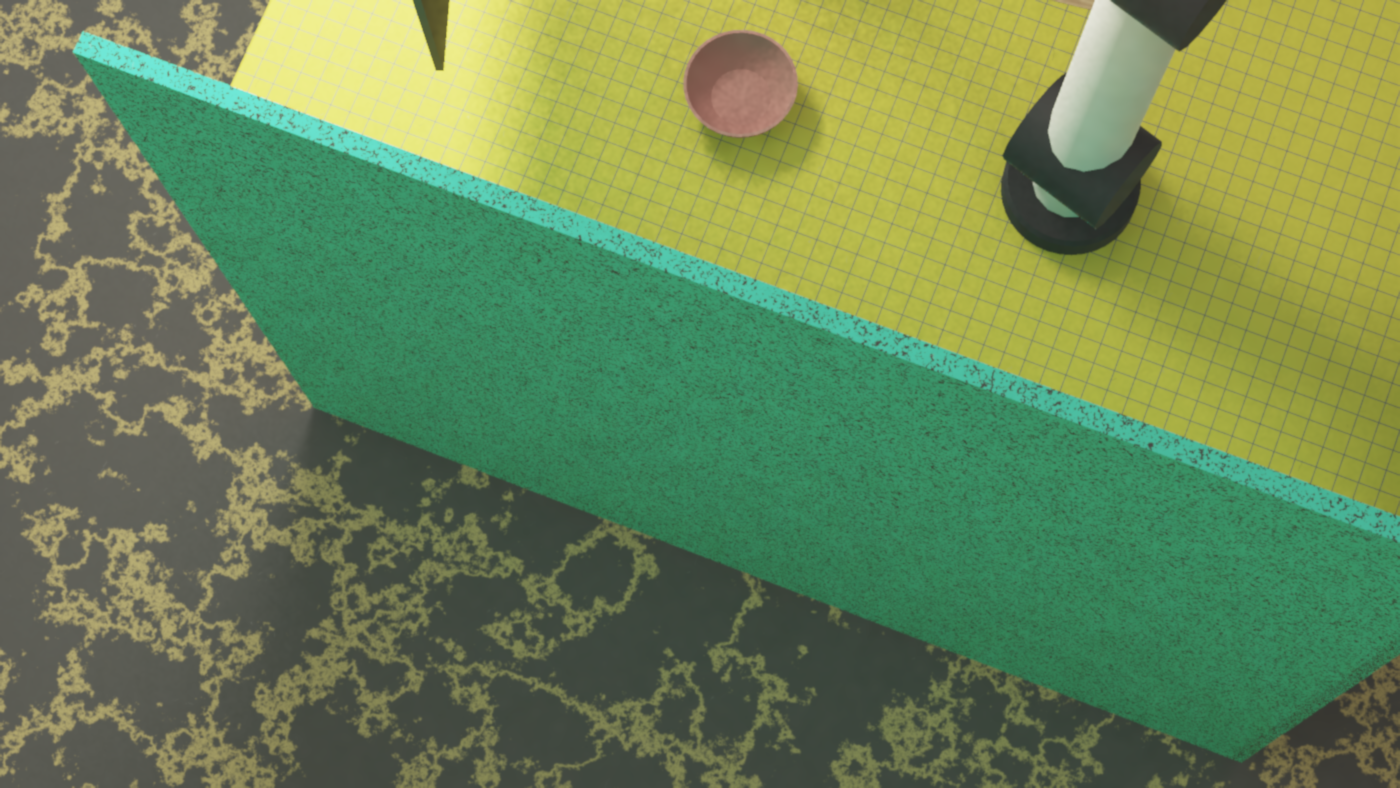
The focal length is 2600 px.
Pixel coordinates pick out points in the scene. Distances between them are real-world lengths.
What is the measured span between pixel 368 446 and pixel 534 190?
34.47 inches

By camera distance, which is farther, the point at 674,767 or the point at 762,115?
the point at 674,767

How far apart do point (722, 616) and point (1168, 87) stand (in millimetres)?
1013

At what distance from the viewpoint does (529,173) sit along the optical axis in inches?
99.30

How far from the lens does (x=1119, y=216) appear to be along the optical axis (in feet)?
8.064

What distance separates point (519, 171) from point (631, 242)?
1.398 feet

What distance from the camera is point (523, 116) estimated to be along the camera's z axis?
2.537 meters

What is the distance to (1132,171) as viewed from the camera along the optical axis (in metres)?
2.334

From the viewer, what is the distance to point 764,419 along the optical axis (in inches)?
96.98

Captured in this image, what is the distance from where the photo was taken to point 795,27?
255.4cm

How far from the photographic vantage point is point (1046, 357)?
8.073ft

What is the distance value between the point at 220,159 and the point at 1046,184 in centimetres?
75.0

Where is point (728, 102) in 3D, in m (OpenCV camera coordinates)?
(0.028, -0.284, 2.531)

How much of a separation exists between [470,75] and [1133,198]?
0.655m

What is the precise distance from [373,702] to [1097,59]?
1450 mm

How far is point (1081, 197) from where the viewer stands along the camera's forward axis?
235.7 cm

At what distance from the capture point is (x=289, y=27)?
2.568m

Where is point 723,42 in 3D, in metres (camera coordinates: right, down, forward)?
(0.023, -0.341, 2.519)

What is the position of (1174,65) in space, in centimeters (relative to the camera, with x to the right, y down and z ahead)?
(46.3, -32.1, 253.3)

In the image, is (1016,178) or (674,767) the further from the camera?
(674,767)
